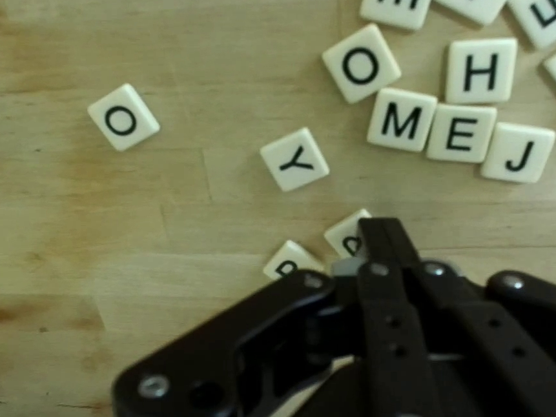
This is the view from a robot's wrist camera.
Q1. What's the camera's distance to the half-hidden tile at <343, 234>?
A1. Around 180 millimeters

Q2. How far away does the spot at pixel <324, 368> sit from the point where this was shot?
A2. Around 124 millimeters

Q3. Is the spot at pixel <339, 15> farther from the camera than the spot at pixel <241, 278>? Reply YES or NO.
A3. NO

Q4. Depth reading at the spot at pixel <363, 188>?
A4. Around 170 millimeters

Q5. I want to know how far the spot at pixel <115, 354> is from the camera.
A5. Around 235 millimeters

